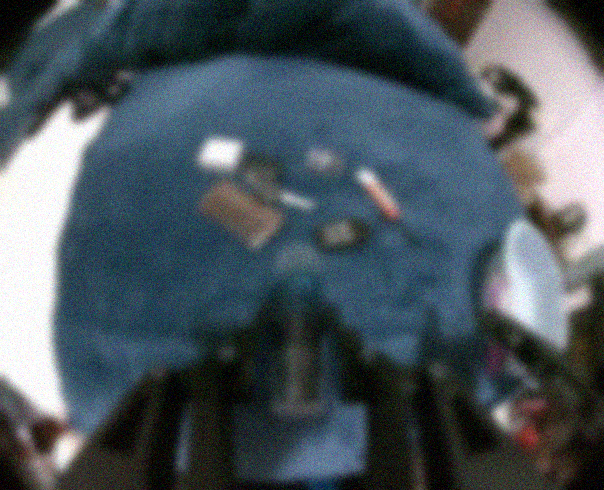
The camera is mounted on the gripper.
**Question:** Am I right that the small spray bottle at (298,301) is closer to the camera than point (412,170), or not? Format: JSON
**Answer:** {"answer": true}

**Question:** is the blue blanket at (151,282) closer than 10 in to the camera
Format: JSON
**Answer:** {"answer": true}

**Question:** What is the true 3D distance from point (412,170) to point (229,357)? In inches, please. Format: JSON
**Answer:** {"answer_in": 14.7}

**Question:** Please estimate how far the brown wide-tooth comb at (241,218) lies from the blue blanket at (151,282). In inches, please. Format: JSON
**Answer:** {"answer_in": 4.7}

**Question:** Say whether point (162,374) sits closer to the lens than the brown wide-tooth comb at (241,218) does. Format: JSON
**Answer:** {"answer": true}

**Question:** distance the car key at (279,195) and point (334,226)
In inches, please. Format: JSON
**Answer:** {"answer_in": 2.8}

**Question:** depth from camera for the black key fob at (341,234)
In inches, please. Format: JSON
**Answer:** {"answer_in": 9.7}

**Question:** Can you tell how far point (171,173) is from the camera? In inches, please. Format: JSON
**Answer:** {"answer_in": 10.1}

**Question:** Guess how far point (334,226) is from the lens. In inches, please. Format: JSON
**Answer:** {"answer_in": 9.8}

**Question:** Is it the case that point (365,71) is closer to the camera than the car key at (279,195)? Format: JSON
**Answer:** {"answer": false}

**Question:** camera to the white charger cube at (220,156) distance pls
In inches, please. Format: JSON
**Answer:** {"answer_in": 9.8}

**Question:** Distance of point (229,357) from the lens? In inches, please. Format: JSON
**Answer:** {"answer_in": 3.0}

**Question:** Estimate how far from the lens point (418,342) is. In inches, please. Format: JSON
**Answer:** {"answer_in": 8.5}

